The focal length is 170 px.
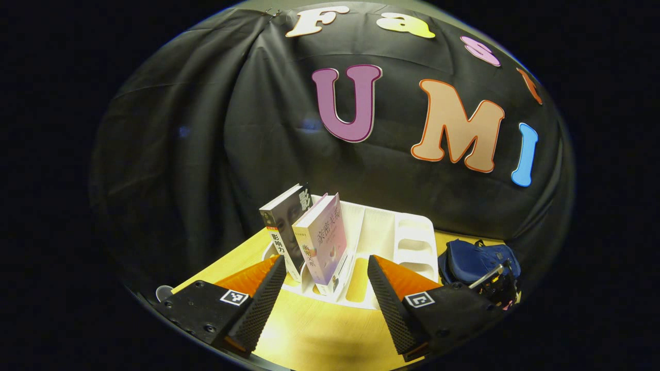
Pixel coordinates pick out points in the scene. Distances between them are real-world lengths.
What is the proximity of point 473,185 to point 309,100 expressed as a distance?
0.666 m

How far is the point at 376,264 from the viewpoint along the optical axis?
0.122 meters

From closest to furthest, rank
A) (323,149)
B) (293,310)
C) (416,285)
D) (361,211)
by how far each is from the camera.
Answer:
(416,285), (293,310), (361,211), (323,149)

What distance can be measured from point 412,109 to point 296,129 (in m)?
0.404

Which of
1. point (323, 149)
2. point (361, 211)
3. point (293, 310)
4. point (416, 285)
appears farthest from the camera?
point (323, 149)

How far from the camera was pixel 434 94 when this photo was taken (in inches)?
13.10

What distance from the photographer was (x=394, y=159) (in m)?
0.502

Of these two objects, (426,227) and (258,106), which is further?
(258,106)

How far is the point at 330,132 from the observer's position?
0.525m

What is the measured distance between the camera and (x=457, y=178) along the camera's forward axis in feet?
1.455

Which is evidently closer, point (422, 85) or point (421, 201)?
point (422, 85)

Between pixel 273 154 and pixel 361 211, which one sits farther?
pixel 273 154

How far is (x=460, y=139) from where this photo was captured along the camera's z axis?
372 millimetres

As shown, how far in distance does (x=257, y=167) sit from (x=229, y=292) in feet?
2.172

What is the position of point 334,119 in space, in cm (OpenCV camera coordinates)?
(1.4, -26.2, 49.5)

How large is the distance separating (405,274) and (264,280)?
0.101m

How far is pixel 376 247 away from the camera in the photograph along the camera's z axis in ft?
1.464

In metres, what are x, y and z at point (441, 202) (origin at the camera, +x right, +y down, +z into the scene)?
(0.406, 0.052, 0.509)

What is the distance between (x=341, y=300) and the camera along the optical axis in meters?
0.303

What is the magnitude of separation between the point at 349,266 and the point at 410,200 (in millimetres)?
343

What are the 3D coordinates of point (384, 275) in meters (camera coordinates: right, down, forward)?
(0.039, 0.071, 0.102)

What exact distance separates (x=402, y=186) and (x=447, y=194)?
176 mm

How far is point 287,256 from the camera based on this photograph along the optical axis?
30.0 cm
